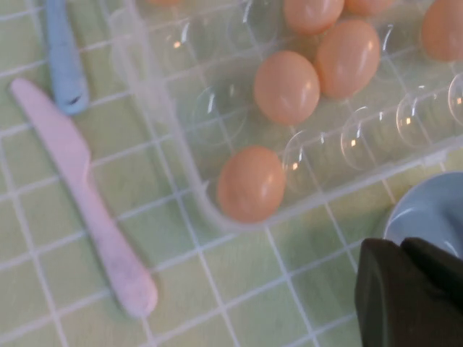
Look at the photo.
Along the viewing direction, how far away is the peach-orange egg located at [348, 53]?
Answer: Approximately 293mm.
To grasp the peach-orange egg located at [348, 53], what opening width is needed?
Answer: Around 43mm, I'd say.
